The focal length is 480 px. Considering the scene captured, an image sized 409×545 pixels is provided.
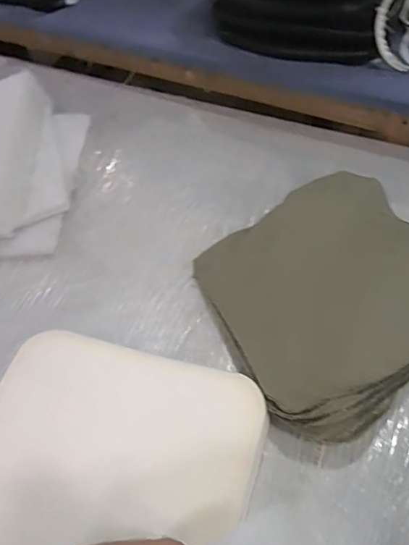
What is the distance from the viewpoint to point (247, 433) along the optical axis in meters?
0.72

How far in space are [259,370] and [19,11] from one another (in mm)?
1377

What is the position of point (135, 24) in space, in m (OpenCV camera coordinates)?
(-0.196, -0.712, 1.418)

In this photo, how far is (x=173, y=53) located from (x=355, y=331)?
0.98 meters

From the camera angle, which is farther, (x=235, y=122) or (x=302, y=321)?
(x=235, y=122)

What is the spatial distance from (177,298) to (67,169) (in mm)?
466

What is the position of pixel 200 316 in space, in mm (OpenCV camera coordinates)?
(-7, 89, 926)

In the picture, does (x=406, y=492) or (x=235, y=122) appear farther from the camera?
(x=235, y=122)

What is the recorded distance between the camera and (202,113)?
4.369 feet

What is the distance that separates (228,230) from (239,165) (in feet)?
0.71

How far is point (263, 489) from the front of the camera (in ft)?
2.38

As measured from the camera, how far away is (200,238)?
3.422 feet

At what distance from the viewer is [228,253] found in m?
0.98

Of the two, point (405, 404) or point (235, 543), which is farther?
point (405, 404)

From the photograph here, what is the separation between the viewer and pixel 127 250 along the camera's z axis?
104.4 centimetres

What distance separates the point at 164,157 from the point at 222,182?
0.20m

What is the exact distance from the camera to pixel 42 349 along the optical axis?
81.3cm

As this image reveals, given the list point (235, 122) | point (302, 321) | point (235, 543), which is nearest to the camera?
point (235, 543)

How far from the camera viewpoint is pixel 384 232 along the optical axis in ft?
3.01

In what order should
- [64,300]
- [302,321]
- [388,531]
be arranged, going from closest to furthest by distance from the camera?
1. [388,531]
2. [302,321]
3. [64,300]

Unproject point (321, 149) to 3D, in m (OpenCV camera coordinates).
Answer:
(0.291, -0.299, 1.175)

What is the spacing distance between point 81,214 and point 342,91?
2.377 ft

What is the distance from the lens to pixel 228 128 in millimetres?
1281
